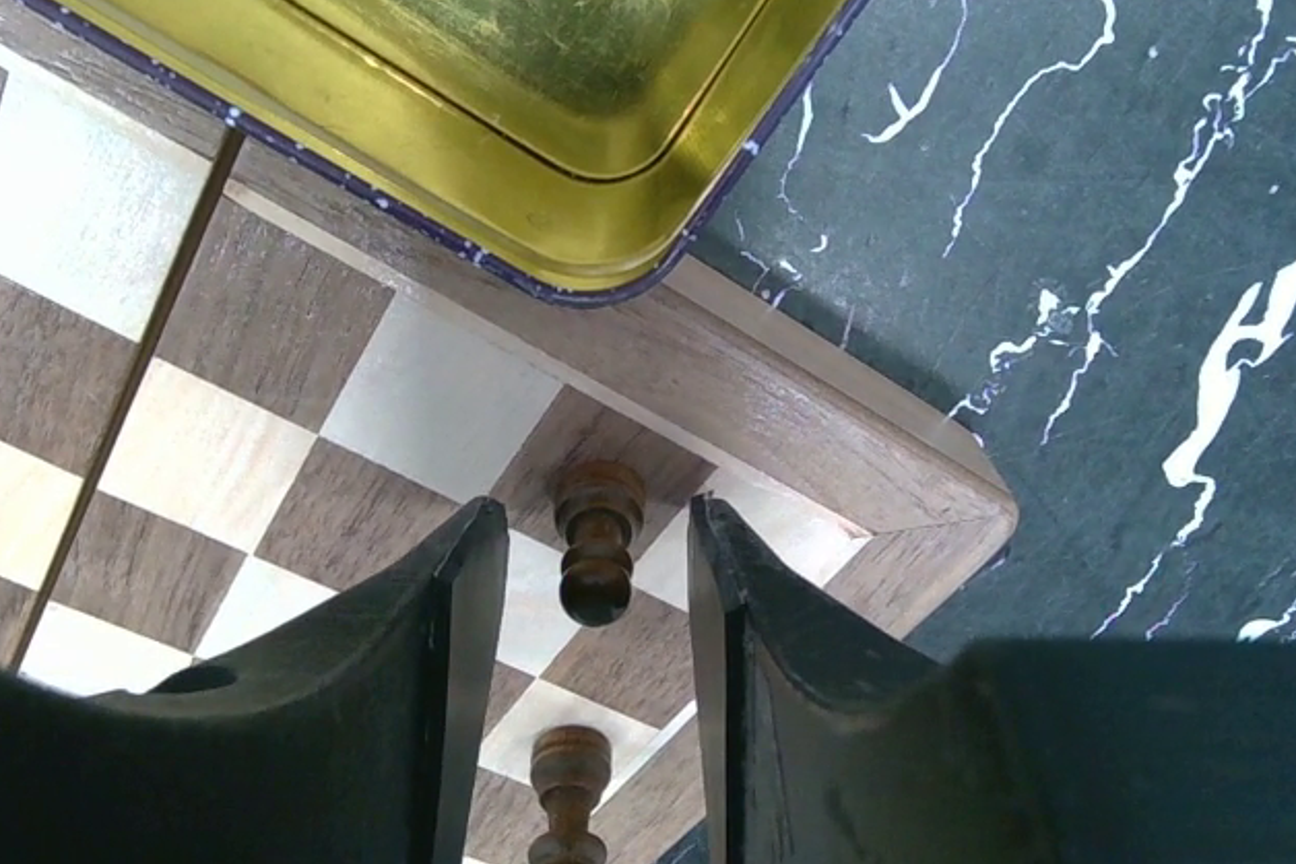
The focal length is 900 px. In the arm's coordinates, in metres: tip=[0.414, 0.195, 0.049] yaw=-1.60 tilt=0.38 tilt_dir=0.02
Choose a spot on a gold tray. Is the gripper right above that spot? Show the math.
Gold tray: pixel (531, 60)
Where the gripper would land: (592, 517)
Offset right in the image ≈ -0.008 m
Offset up in the image ≈ 0.069 m
Image right, in the arm's axes = (cos(yaw), sin(yaw)) = (cos(-1.60), sin(-1.60)) = (-0.029, -1.000)
Image up, in the arm's axes = (-sin(yaw), cos(yaw)) = (1.000, -0.029)
Move = offset right · image right + offset up · image up = -0.008 · (-0.029, -1.000) + 0.069 · (1.000, -0.029) = (0.069, 0.006) m
New position = tip + move = (0.414, 0.195) + (0.069, 0.006) = (0.483, 0.201) m
Distance to move = √(0.069² + 0.006²) = 0.069 m
Lined up (within 0.02 m)? 0.069 ≥ 0.02, so no
